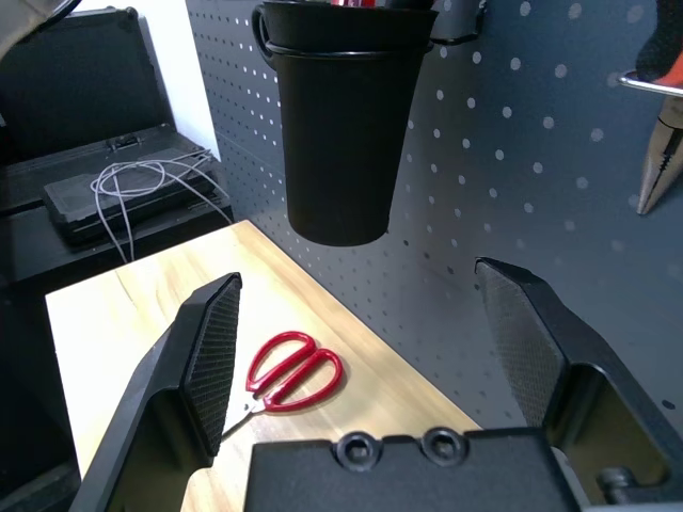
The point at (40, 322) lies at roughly 0.648 m from the camera.
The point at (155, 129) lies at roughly 1.095 m from the camera.
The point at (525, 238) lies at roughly 0.245 m from the camera.
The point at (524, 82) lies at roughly 0.210 m from the camera.
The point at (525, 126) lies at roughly 0.219 m from the camera.
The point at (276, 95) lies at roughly 0.408 m from the camera.
